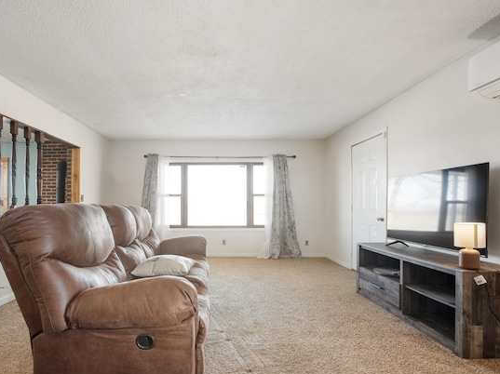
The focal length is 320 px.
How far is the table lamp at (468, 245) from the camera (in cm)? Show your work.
Edge pixels: (469, 222), (469, 269)
True size ≈ 32.4 cm
Size in the image = 269 - 222 = 47 px
Depth = focal length · true size / size in the image = 320 · 32.4 / 47 = 220.6 cm
